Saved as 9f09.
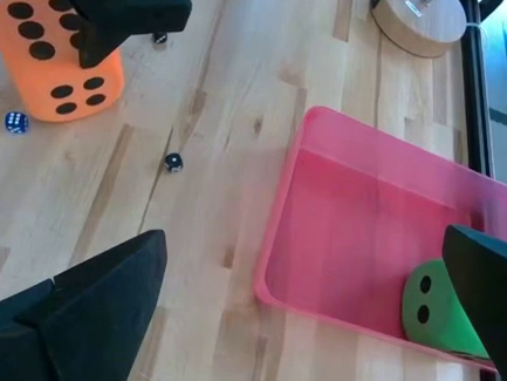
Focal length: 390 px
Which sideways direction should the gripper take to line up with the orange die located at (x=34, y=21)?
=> left
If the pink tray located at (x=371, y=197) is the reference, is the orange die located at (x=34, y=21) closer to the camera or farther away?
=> closer
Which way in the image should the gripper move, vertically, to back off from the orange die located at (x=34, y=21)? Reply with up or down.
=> down
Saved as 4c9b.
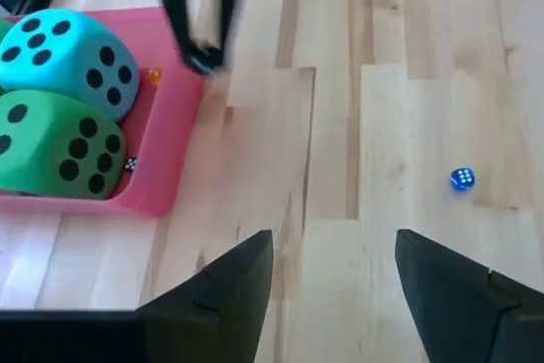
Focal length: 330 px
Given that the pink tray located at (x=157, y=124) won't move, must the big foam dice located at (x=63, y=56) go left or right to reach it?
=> right
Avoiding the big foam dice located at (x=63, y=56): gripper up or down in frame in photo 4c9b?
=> down
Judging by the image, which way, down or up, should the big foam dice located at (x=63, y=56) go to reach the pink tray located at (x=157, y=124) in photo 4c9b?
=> down
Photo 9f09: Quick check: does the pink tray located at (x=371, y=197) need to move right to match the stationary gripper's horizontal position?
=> no
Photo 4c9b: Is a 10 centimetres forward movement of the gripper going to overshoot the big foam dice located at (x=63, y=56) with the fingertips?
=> no
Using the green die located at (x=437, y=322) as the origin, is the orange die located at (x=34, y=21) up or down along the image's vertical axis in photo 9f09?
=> up
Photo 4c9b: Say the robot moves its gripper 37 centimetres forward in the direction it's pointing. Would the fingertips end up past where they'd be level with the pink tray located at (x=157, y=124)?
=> yes
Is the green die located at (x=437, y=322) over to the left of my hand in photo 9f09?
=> no
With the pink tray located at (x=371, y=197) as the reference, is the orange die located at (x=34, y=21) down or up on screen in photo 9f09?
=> up
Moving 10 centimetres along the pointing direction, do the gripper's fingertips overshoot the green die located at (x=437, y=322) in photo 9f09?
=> no
